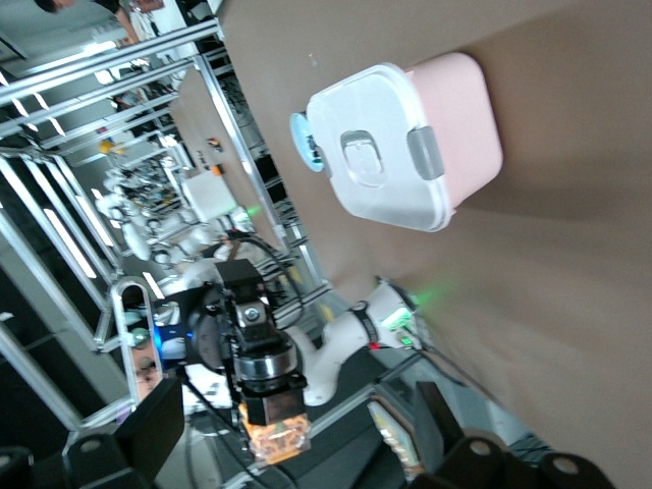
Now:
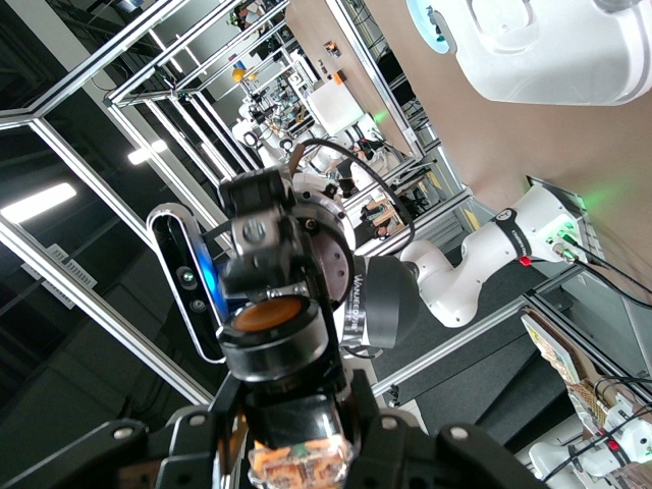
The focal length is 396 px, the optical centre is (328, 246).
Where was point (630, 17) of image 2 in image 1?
[434, 185]
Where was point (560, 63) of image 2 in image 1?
[399, 200]
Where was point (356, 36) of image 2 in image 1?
[239, 138]
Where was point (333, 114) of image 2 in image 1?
[207, 202]
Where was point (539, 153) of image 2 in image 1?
[385, 258]
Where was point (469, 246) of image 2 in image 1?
[330, 331]
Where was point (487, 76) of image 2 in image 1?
[351, 198]
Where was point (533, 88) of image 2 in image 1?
[382, 212]
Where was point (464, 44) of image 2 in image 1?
[337, 173]
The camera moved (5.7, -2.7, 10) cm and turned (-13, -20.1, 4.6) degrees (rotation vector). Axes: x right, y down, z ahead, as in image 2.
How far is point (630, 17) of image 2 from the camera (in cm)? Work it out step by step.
Match in image 1: (434, 185)
Lens distortion: small
Without the rotation = (434, 185) rotated by (13, 20.1, -4.6) degrees = (611, 48)
Disparity in y = 48 - 17 = 31 px
Pixels from centre = 48 - 246 = -198 px
Depth = (focal length * move down - pixels from centre * move ahead) / disparity = (396 * (-2.7) - (-198) * 10) / 31 = (-1069.2 - (-1980)) / 31 = 910.8 / 31 = 29.4 cm
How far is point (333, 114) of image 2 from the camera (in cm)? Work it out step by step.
Match in image 1: (207, 202)
Lens distortion: small
Without the rotation = (207, 202) rotated by (13, 20.1, -4.6) degrees = (341, 115)
Disparity in x = 341 - 333 = 8 px, too small to triangulate
Depth: about 284.5 cm
